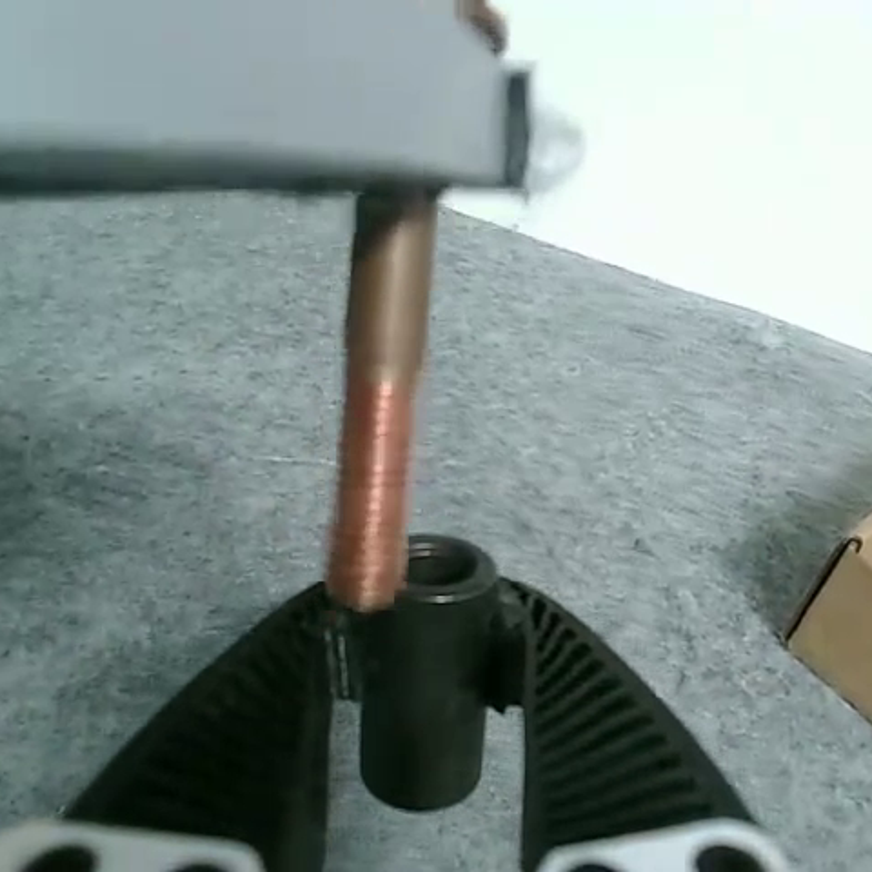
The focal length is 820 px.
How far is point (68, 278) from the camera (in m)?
0.372
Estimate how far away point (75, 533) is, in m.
0.258
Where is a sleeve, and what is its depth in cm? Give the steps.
Position in the image: (426, 698)
Edge pixels: (428, 536), (428, 811)
Span in pixels = 811 - 536 = 275 px
Physical span ≈ 4.2 cm
Distance from the camera = focal length × physical span / span in pixels = 820 × 4.2 / 275 = 12.5 cm
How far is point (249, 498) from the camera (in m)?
0.282
